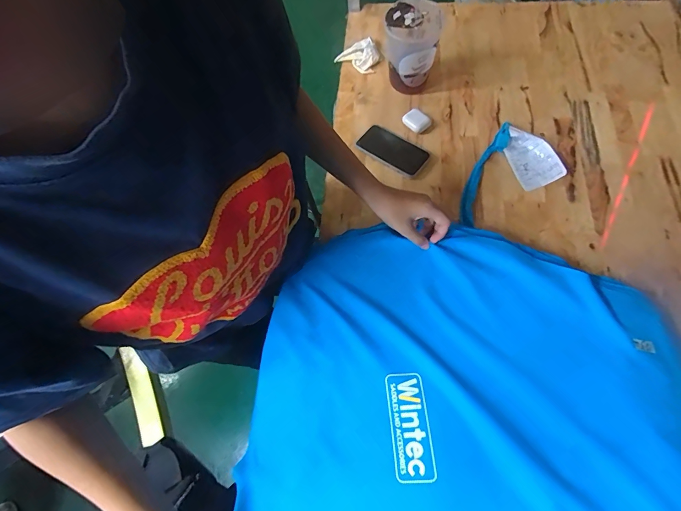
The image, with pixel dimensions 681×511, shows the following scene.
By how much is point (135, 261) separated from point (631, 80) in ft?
3.260

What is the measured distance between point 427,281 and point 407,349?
0.111 meters

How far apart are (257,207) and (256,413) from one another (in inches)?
13.32

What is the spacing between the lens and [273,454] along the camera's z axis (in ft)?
1.547

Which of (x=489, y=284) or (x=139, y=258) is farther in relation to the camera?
(x=489, y=284)

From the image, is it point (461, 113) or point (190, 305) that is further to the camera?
point (461, 113)

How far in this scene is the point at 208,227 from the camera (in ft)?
0.907

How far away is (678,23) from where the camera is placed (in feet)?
2.663

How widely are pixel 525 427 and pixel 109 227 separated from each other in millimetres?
509

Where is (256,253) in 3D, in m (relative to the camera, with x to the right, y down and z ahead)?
(-0.083, -0.002, 0.353)

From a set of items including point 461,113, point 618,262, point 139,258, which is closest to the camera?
point 139,258

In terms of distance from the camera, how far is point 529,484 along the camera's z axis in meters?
0.430

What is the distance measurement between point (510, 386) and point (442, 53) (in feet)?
2.441

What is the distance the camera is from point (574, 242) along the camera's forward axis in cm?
62.1

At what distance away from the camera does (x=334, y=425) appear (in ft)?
1.562

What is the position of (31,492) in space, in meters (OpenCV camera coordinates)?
(-1.084, 0.833, 1.252)

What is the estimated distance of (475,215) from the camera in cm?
64.8

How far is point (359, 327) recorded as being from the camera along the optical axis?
0.526 m

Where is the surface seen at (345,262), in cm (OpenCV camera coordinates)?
(0.8, 1.1, 57.7)

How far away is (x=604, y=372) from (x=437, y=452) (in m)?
0.250

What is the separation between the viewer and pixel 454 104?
30.23 inches

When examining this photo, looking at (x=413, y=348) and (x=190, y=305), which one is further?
(x=413, y=348)

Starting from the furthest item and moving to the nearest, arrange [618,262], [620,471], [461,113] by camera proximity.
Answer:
[461,113] → [618,262] → [620,471]
